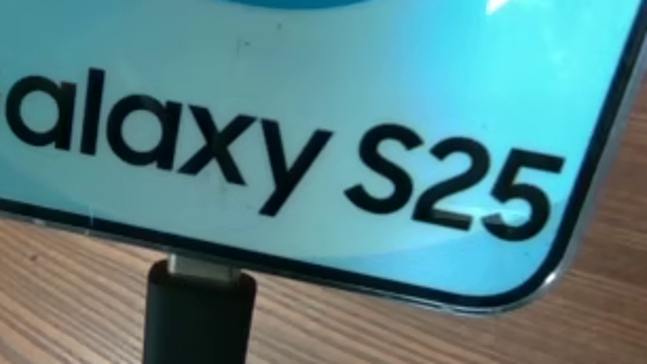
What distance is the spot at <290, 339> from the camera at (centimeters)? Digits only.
34.3

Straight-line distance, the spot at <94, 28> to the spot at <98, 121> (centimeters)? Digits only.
0.9

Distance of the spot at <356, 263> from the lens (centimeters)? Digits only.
6.8

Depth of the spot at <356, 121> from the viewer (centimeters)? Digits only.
6.5

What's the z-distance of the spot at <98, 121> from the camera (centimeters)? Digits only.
6.4

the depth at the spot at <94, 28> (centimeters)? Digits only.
6.2

